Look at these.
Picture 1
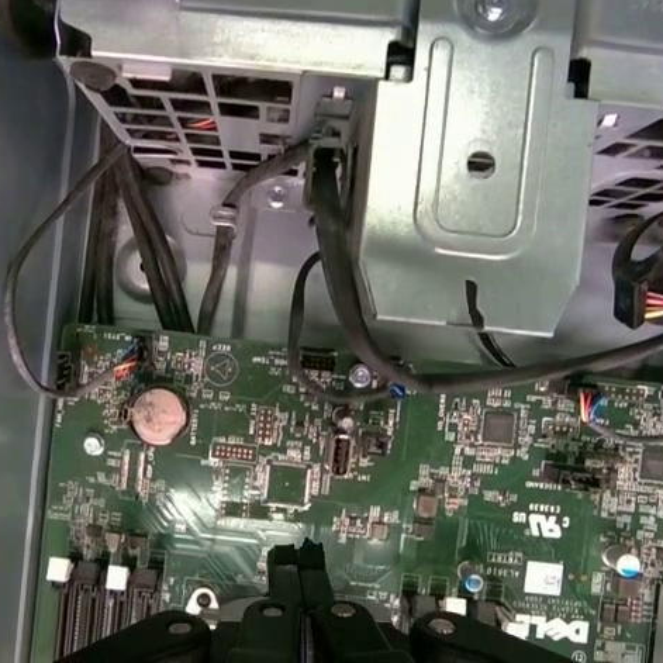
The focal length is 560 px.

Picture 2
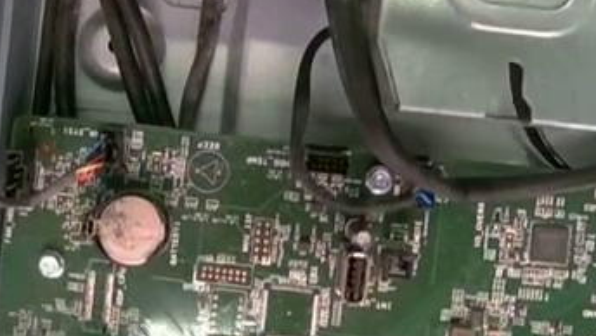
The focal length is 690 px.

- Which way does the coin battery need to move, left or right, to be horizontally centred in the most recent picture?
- right
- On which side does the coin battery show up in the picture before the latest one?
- left
